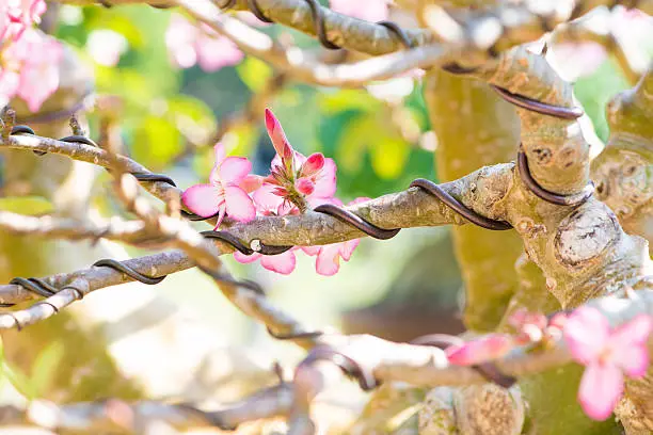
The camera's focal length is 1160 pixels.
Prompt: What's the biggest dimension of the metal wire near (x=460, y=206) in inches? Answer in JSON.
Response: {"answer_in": 2.8}

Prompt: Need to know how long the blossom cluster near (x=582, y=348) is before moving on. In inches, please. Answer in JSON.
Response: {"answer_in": 4.3}

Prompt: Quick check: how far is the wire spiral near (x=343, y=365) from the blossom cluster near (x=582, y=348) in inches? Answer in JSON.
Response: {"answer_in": 5.1}

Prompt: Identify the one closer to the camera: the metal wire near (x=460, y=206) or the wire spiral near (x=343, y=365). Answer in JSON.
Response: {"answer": "wire spiral"}

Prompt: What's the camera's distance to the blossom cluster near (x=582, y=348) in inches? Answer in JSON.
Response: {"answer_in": 24.3}

